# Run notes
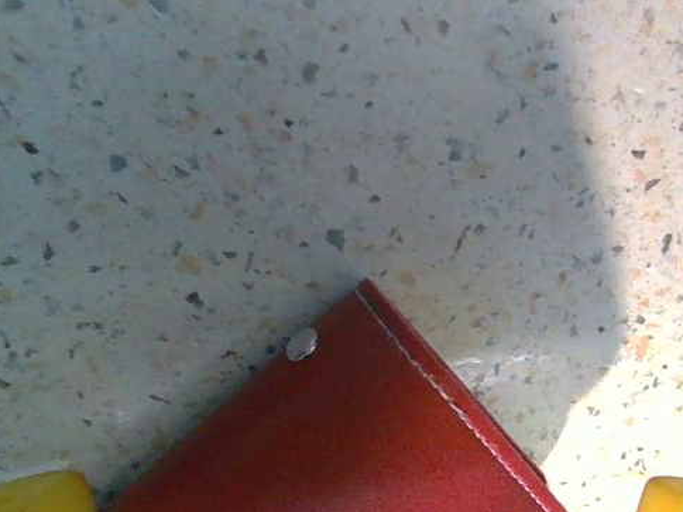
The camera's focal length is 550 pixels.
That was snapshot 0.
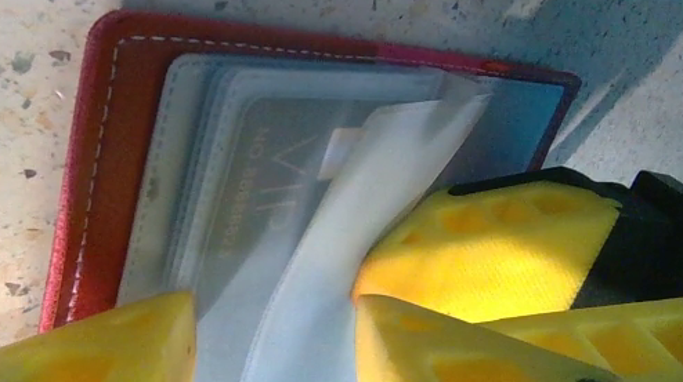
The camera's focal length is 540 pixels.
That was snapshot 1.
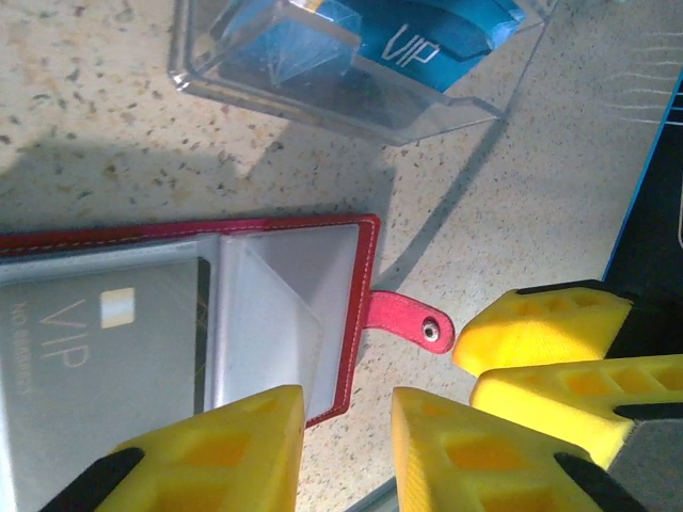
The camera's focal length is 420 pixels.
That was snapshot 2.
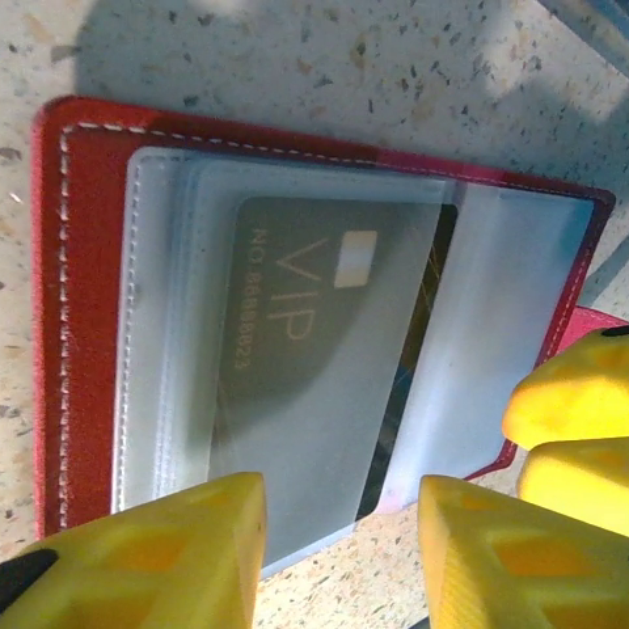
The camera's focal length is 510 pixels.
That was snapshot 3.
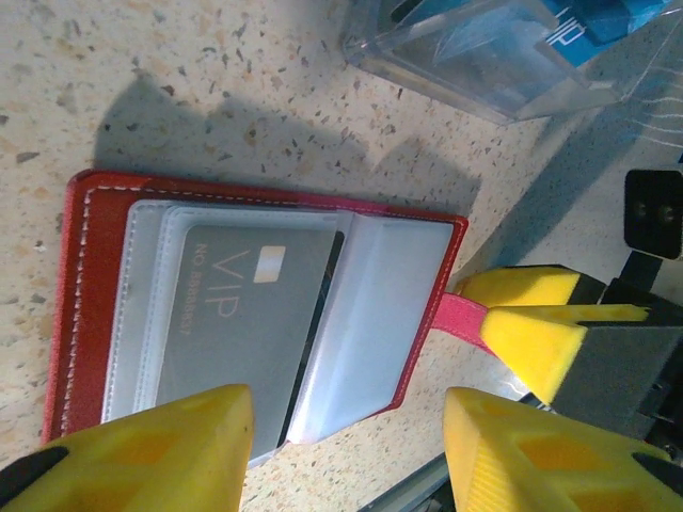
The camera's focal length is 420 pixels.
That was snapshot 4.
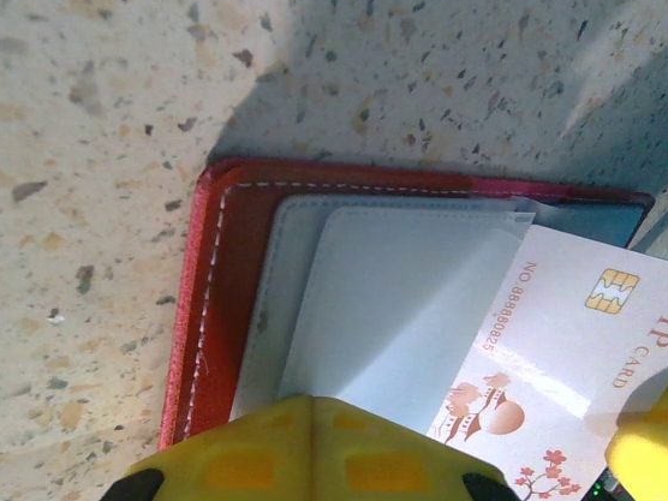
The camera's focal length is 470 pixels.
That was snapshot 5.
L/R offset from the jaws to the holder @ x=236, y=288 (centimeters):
left: 1
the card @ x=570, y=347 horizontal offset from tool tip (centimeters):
right: 6
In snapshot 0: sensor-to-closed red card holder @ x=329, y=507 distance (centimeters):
10
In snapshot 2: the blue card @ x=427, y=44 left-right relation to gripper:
right
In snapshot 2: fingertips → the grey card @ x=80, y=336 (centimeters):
7
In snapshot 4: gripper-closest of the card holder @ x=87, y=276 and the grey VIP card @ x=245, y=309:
grey VIP card
